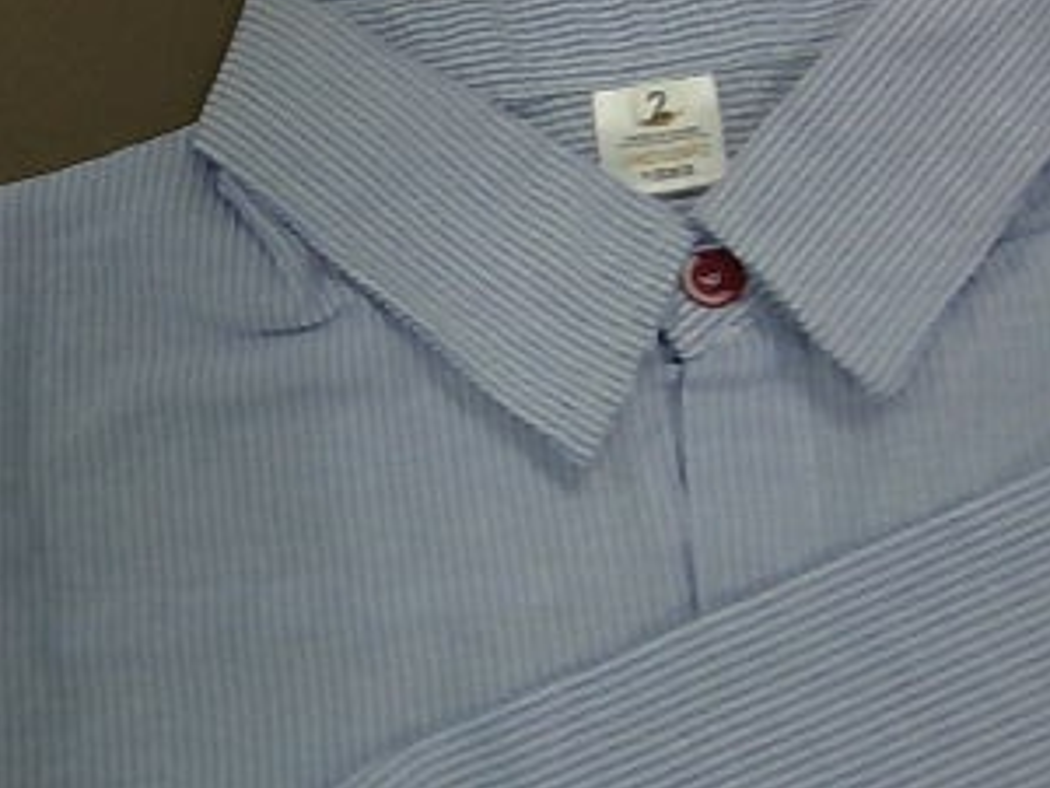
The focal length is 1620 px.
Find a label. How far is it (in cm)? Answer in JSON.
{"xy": [659, 141], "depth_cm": 33.7}
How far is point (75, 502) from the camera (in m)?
0.321
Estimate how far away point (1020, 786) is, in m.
0.287
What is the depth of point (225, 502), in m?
0.319
